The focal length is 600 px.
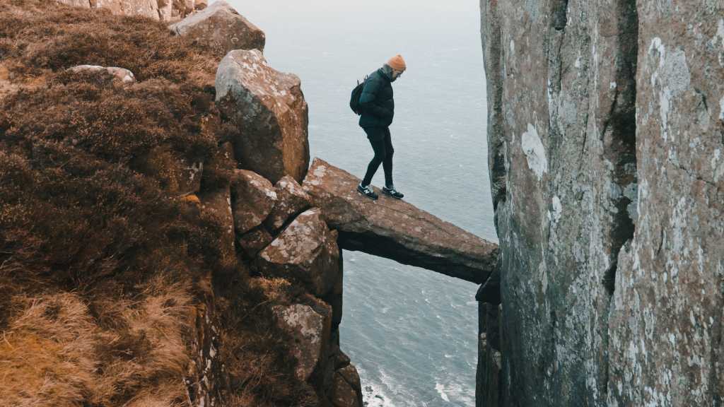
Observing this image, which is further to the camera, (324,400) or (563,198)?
(324,400)

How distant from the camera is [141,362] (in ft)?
27.0

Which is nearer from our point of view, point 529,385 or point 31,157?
point 31,157

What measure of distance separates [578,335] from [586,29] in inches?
189

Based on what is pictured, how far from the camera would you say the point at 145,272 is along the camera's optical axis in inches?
376

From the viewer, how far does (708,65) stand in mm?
5598

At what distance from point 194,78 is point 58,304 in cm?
817

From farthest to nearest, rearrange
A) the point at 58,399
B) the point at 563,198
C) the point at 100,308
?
the point at 563,198
the point at 100,308
the point at 58,399

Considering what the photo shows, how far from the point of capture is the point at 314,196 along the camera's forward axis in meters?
15.4

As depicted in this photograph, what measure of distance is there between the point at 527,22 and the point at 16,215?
895 centimetres

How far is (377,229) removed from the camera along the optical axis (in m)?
15.3

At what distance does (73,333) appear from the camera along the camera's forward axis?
7906 millimetres

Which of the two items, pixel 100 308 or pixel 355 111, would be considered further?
pixel 355 111

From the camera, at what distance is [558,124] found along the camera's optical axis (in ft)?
32.8

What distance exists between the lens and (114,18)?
19078 mm

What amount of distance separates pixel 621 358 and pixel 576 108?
372 cm

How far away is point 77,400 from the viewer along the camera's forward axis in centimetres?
721

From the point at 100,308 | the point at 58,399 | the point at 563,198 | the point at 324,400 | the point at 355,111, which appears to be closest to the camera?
the point at 58,399

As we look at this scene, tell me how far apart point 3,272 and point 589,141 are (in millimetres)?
8326

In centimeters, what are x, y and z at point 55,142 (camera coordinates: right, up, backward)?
(-520, 104, -1025)

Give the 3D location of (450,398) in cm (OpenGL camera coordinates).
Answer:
(842, -1849, -5731)

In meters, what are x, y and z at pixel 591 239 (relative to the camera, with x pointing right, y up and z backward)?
(3.42, -0.53, -8.99)

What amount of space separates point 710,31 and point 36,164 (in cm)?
964
